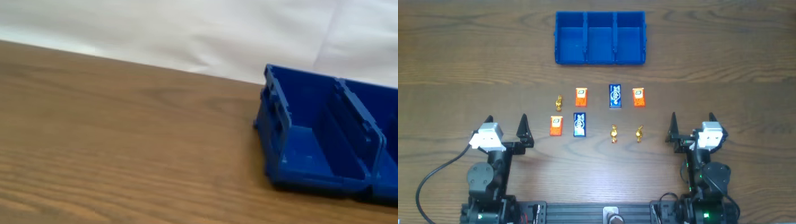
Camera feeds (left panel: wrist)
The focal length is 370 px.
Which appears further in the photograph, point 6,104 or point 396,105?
point 396,105

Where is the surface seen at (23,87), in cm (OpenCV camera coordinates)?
(-23.3, -3.2, 48.5)

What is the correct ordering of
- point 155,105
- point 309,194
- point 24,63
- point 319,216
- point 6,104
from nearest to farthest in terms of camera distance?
1. point 319,216
2. point 309,194
3. point 6,104
4. point 155,105
5. point 24,63

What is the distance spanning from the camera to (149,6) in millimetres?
580

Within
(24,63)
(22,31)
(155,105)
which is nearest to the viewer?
(155,105)

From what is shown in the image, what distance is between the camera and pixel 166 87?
1.854ft

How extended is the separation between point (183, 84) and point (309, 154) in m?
0.23

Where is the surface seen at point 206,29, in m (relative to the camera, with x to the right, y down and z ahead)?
(0.012, -0.131, 0.598)

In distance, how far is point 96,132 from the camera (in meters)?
0.43

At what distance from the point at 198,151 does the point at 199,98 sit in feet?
0.45

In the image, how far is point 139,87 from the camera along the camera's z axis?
548mm

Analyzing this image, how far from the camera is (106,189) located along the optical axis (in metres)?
0.35

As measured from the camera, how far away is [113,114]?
1.531ft

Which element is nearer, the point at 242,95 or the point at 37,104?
the point at 37,104

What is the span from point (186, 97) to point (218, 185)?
193 mm

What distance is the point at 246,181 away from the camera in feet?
1.30

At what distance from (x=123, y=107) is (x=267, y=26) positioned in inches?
10.55

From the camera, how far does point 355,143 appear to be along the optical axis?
410 mm

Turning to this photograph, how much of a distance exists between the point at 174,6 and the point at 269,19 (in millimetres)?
151

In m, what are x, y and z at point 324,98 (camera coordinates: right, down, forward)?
(0.171, -0.017, 0.506)

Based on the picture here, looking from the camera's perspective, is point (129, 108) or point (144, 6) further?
point (144, 6)

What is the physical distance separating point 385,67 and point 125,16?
0.44 m

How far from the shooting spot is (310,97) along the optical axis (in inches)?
19.95
